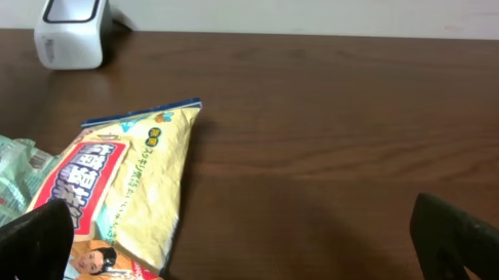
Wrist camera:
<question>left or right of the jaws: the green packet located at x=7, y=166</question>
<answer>Left</answer>
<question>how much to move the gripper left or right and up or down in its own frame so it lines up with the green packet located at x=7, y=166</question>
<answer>Left 0.185 meters / down 0.082 meters</answer>
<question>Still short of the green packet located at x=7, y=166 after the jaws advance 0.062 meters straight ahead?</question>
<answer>Yes</answer>
